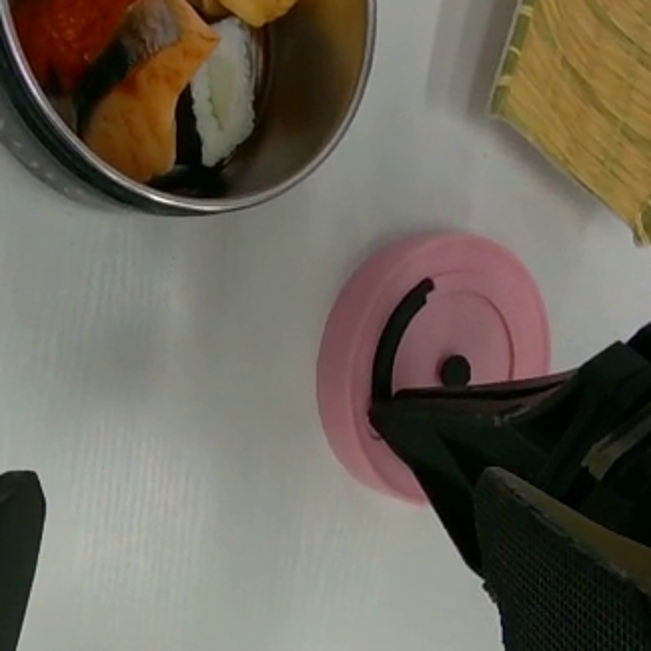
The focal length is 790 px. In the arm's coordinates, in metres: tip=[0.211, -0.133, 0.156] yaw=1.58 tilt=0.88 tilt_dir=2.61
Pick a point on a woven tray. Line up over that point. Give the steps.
Woven tray: at (647, 13)
Where the gripper would land: (39, 389)
Gap right in the image ≈ 0.308 m
Gap up in the image ≈ 0.165 m
Image right, in the arm's axes = (cos(yaw), sin(yaw)) = (cos(1.58), sin(1.58)) = (-0.009, 1.000)
Image up, in the arm's axes = (-sin(yaw), cos(yaw)) = (-1.000, -0.009)
Move = gap right × image right + gap up × image up = 0.308 × (-0.009, 1.000) + 0.165 × (-1.000, -0.009) = (-0.168, 0.307) m
Target = tip + move = (0.211, -0.133) + (-0.168, 0.307) = (0.043, 0.174) m
Distance to move = √((-0.168)² + 0.307²) = 0.350 m
Lined up before moving (within 0.02 m)? 0.350 ≥ 0.02, so no
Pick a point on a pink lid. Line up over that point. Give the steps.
Pink lid: at (483, 315)
Where the gripper would land: (39, 389)
Gap right in the image ≈ 0.196 m
Gap up in the image ≈ 0.018 m
Image right, in the arm's axes = (cos(yaw), sin(yaw)) = (cos(1.58), sin(1.58)) = (-0.009, 1.000)
Image up, in the arm's axes = (-sin(yaw), cos(yaw)) = (-1.000, -0.009)
Move = gap right × image right + gap up × image up = 0.196 × (-0.009, 1.000) + 0.018 × (-1.000, -0.009) = (-0.020, 0.196) m
Target = tip + move = (0.211, -0.133) + (-0.020, 0.196) = (0.191, 0.063) m
Distance to move = √((-0.020)² + 0.196²) = 0.197 m
Lined up before moving (within 0.02 m)? 0.197 ≥ 0.02, so no
